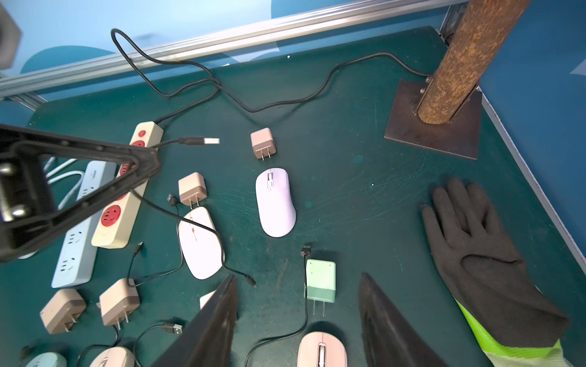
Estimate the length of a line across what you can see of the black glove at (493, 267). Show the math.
Real span ≈ 10.4 cm
Endpoints: (452, 294), (517, 252)
Span in the image = √((517 − 452)² + (294 − 252)²) = 77 px
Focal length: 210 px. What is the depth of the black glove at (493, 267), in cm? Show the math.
Distance = focal length × real span ÷ span in the image = 210 × 10.4 ÷ 77 = 28.4 cm
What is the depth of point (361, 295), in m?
0.085
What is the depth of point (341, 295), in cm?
29.0
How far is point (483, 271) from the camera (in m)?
0.263
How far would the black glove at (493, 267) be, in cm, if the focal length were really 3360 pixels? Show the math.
Distance = focal length × real span ÷ span in the image = 3360 × 10.4 ÷ 77 = 453.8 cm
